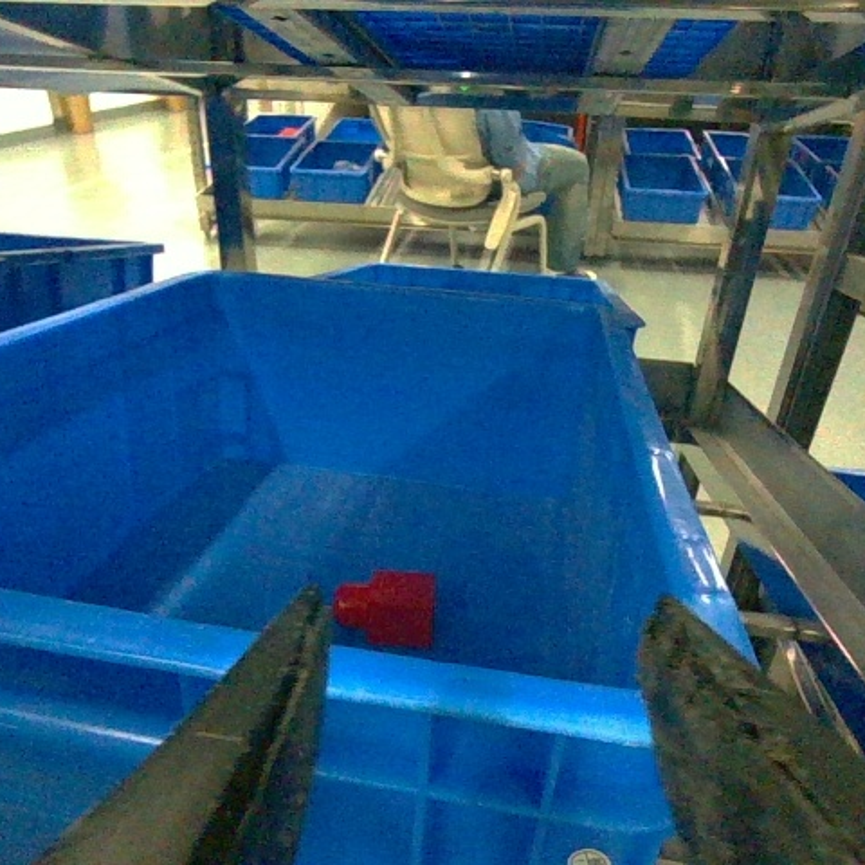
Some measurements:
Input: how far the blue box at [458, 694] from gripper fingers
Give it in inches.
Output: about 2.1 inches
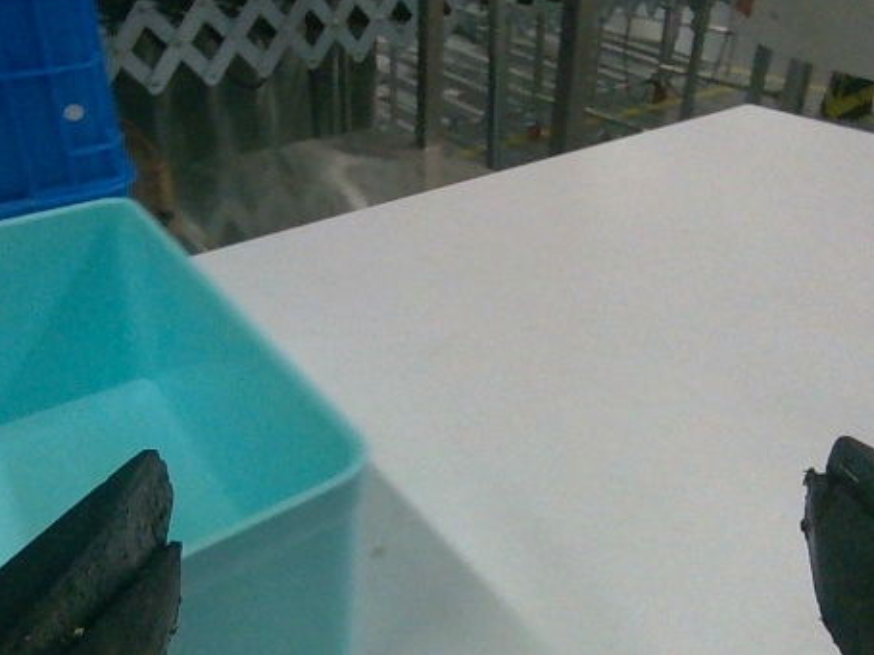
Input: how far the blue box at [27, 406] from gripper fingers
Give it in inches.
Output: about 14.7 inches
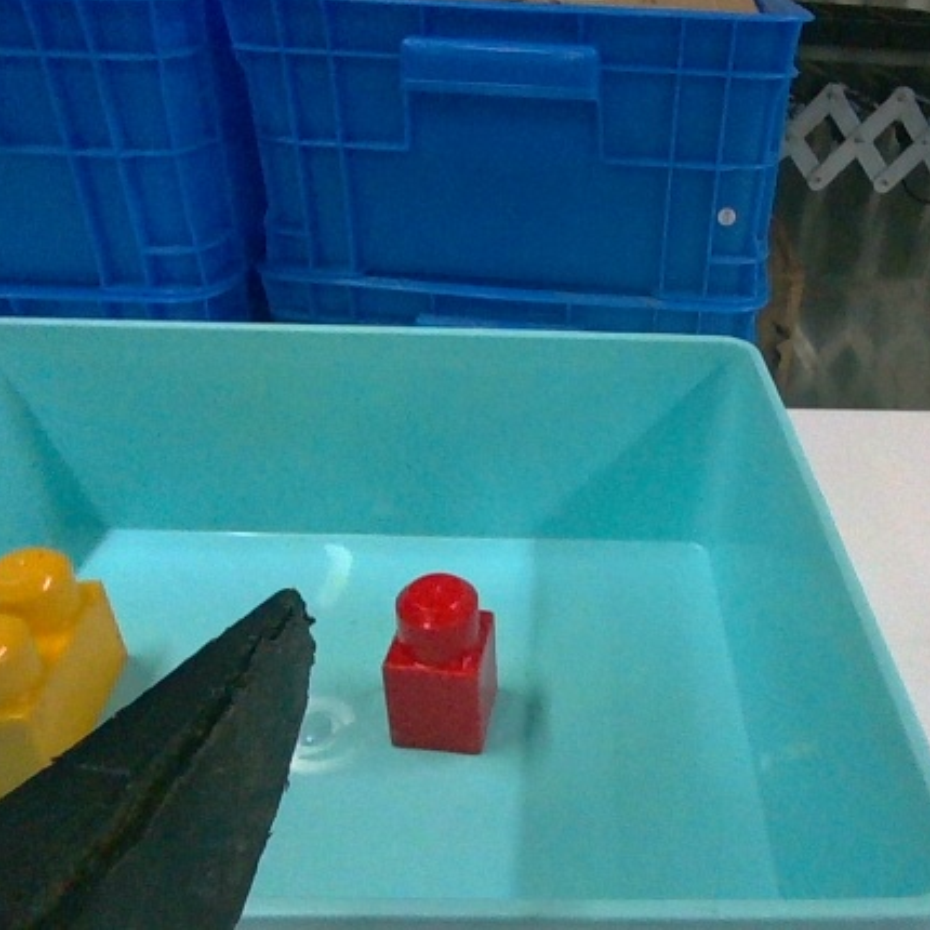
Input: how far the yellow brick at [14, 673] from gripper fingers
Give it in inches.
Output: about 9.1 inches
